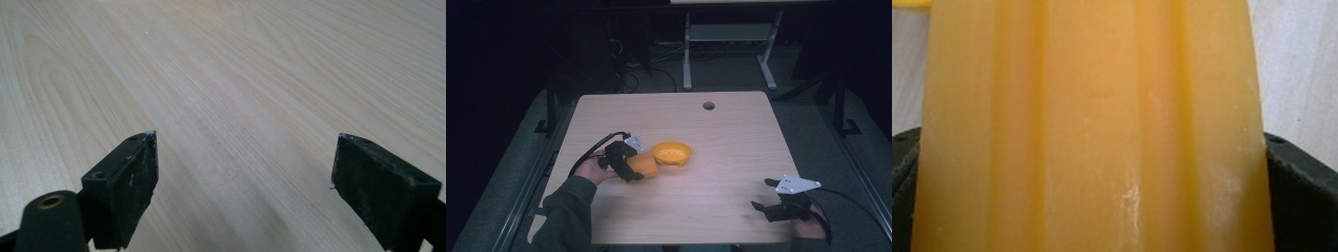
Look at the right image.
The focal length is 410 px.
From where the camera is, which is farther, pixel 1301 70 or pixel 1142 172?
pixel 1301 70

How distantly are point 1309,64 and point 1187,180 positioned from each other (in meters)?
0.138

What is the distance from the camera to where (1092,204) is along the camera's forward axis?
0.075 metres

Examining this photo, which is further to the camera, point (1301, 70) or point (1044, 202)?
point (1301, 70)

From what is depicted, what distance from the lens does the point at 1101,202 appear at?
75 millimetres

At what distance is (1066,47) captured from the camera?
8.0cm

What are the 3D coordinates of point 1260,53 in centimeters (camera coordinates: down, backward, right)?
(-3.2, -19.0, 6.2)

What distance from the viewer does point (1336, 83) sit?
193 mm

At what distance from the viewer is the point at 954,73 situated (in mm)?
76

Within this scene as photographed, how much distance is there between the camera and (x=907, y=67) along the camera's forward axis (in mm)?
168

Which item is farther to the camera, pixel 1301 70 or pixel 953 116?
pixel 1301 70

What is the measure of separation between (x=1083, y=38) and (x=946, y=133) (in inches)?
1.28

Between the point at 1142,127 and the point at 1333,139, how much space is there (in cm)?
13.9

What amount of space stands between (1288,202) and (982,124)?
0.195ft

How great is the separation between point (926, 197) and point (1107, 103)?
1.53 inches

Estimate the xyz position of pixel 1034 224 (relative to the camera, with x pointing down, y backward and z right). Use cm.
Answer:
(1.8, -7.3, -1.5)

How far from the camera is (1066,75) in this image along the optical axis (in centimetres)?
7.9

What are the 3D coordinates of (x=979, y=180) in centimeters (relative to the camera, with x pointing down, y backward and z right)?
(1.0, -7.3, -2.6)

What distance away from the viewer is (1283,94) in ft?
0.619

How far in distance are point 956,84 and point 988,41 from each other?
11 millimetres

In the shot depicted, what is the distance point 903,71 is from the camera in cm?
16.7
